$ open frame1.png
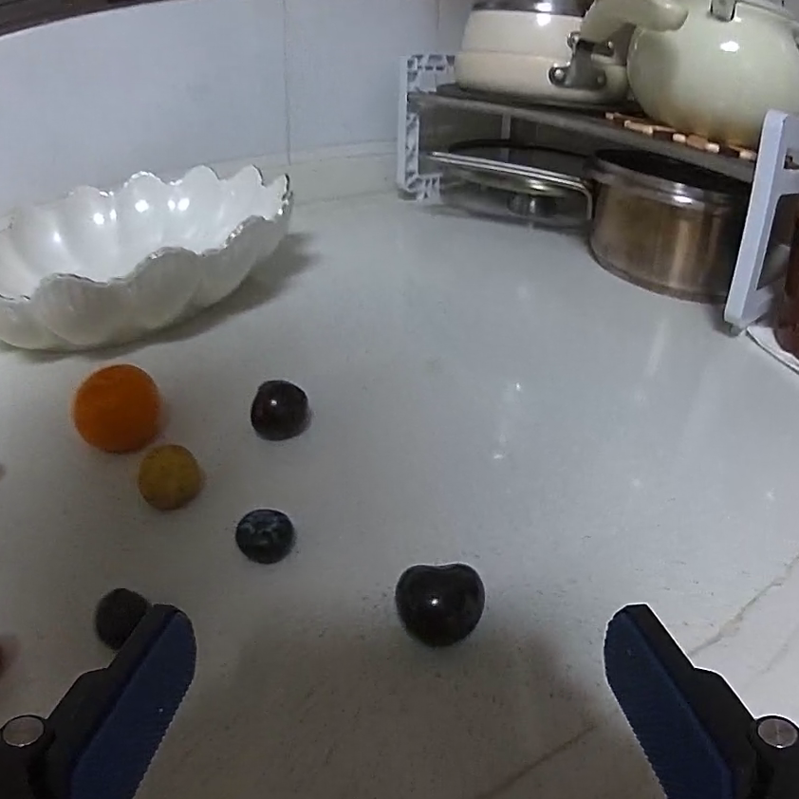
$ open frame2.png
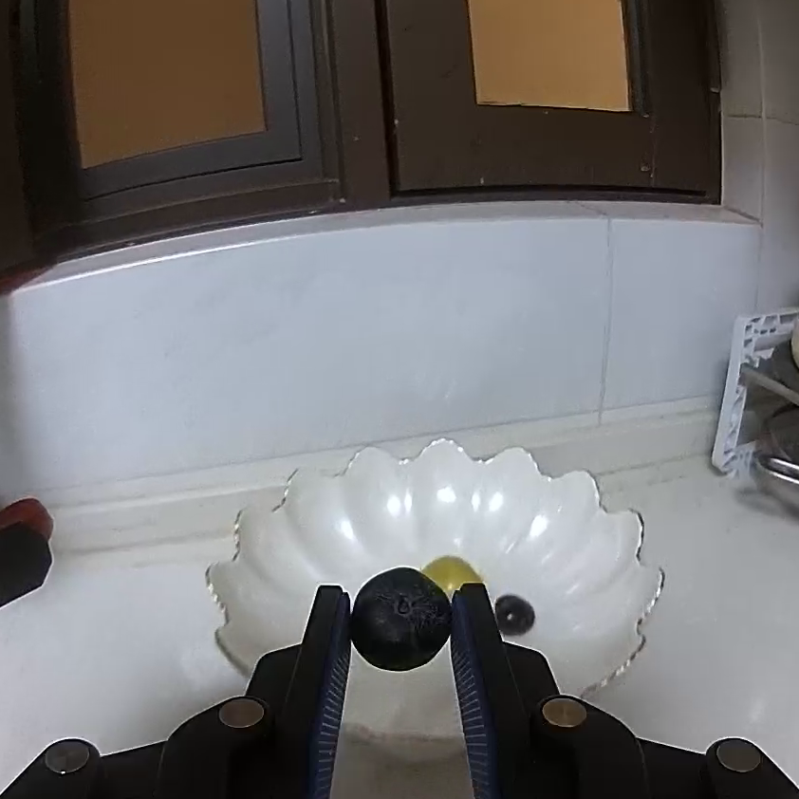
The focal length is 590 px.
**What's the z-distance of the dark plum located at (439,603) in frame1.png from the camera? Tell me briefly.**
18.0 cm from the camera.

